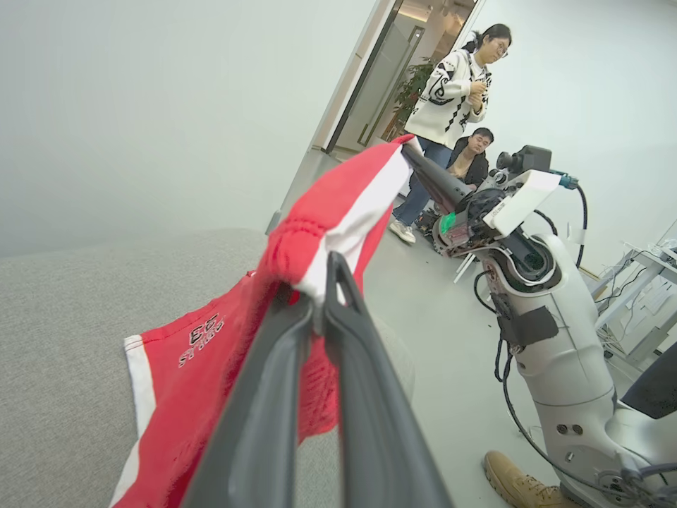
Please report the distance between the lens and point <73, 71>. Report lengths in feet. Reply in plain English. The distance between the lens and point <73, 71> is 1.8 feet.
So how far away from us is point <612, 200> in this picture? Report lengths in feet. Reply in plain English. The camera sees point <612, 200> at a depth of 10.7 feet.
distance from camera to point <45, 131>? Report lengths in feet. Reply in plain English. From the viewpoint of this photo, point <45, 131> is 1.9 feet away.
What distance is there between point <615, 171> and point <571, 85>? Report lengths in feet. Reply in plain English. distance from point <615, 171> to point <571, 85> is roughly 2.9 feet
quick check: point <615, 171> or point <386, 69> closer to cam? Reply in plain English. Between point <386, 69> and point <615, 171>, the nearer to the camera turns out to be point <615, 171>.
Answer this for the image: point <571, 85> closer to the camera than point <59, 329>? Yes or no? no
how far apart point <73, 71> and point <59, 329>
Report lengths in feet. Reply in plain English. The estimated distance from point <59, 329> to point <73, 71> is 1.6 feet.
